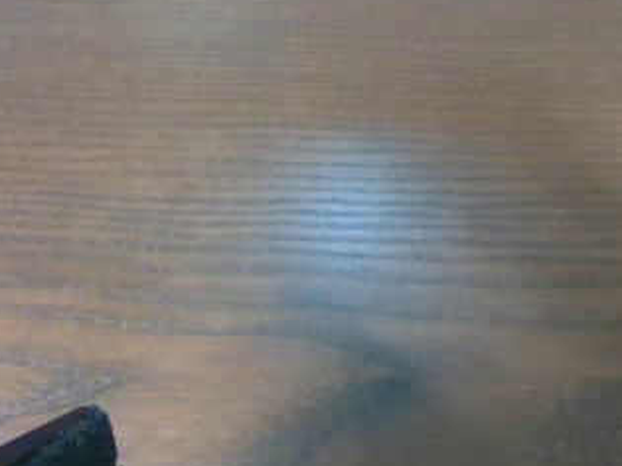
The spot at pixel column 486, row 44 lies at roughly 255mm from the camera.
The spot at pixel column 269, row 348 is at a depth of 198mm.
From the viewpoint of this photo, the spot at pixel column 226, row 4 is 272mm away.
The scene depth at the spot at pixel column 615, row 8 is 262mm.
